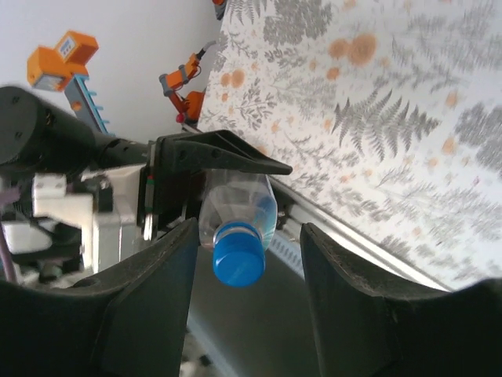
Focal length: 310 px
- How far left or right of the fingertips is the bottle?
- Looks like 0.008 m left.
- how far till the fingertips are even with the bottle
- Around 0.033 m to go.
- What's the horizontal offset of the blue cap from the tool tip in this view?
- I'd say 0.006 m left.
